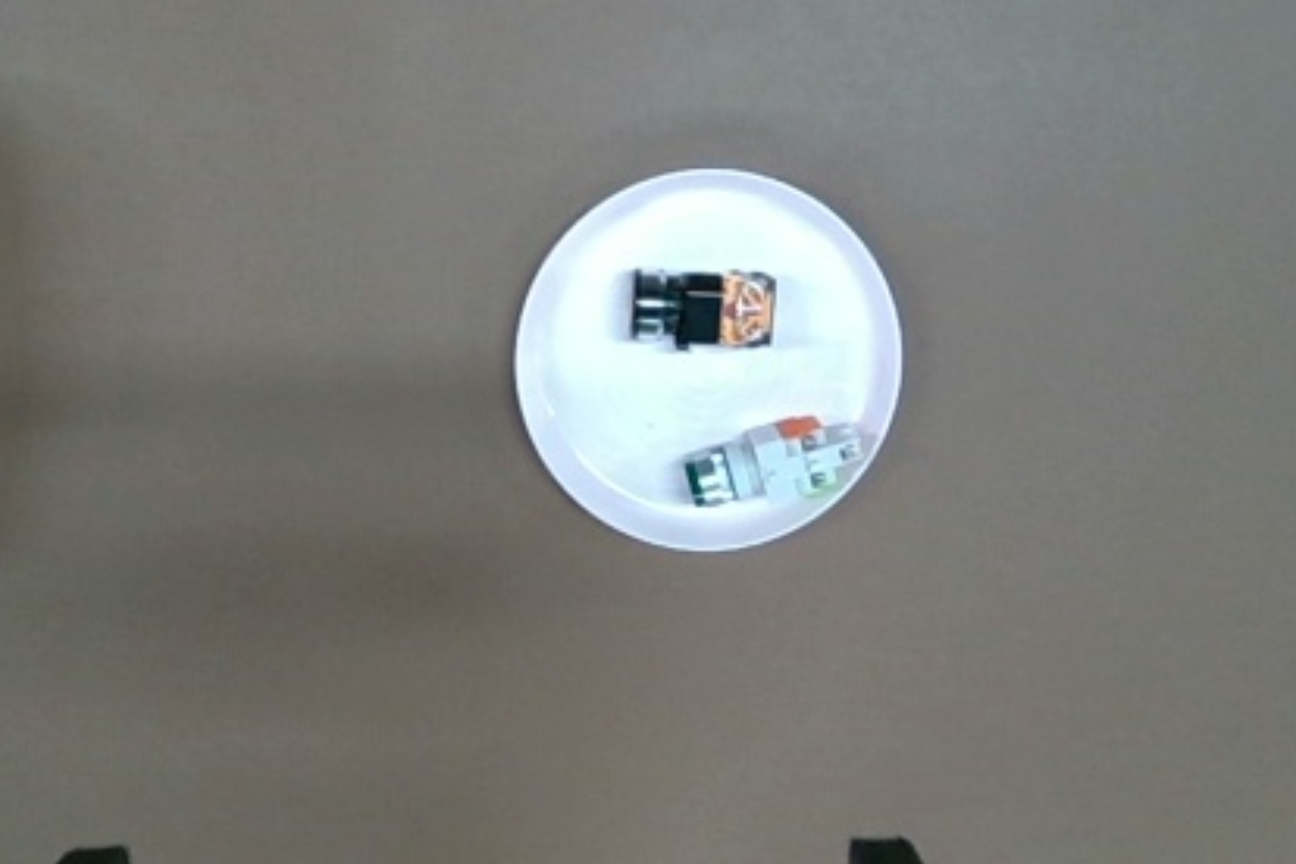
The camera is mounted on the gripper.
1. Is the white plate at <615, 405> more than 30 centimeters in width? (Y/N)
N.
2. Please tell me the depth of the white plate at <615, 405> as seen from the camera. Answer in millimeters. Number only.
601
